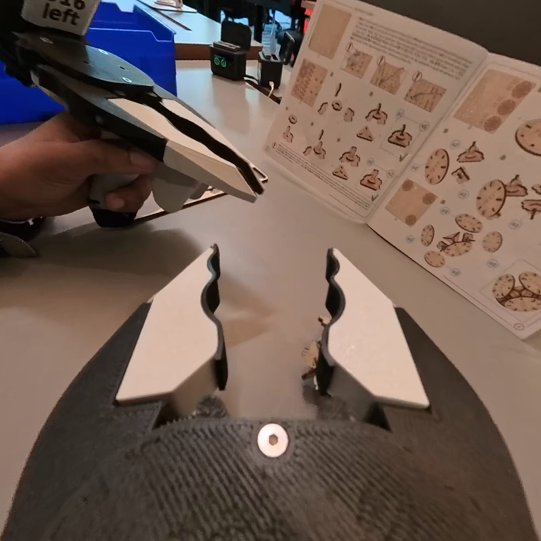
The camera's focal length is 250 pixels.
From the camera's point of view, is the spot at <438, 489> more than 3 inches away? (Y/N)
N
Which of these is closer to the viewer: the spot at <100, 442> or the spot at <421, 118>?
the spot at <100, 442>
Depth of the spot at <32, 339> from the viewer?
6.8 inches
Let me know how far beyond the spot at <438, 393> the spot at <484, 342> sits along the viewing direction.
5.9 inches
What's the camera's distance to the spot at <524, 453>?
6.4 inches
